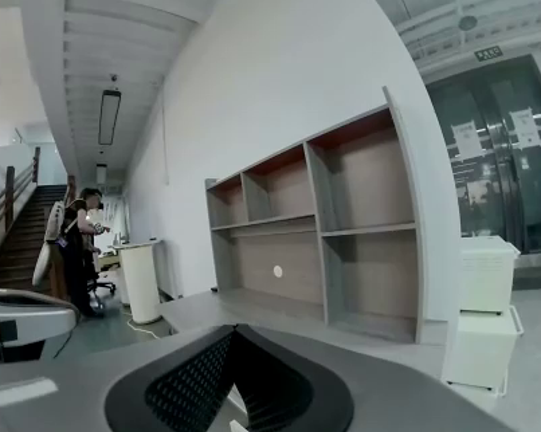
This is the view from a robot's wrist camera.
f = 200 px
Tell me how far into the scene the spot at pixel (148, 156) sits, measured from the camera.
234.4 cm

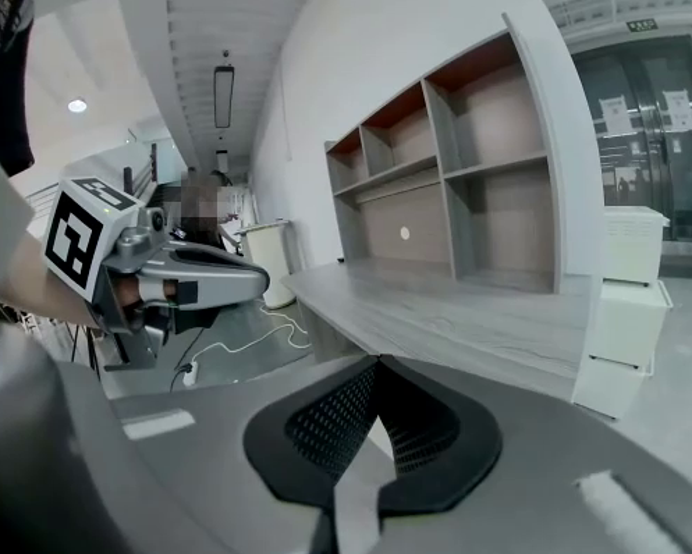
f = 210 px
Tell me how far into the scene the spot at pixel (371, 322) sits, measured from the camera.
41.1 cm

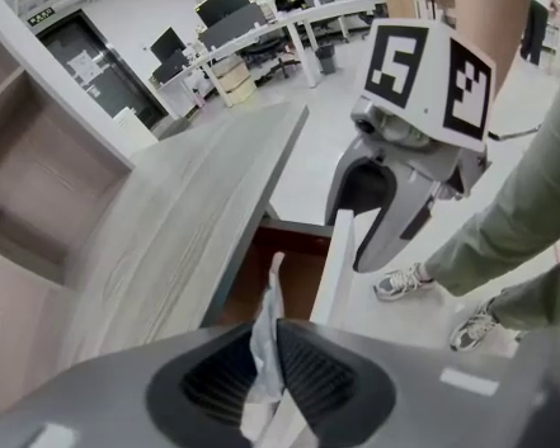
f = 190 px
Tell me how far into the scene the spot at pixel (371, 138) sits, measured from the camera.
15.7 cm

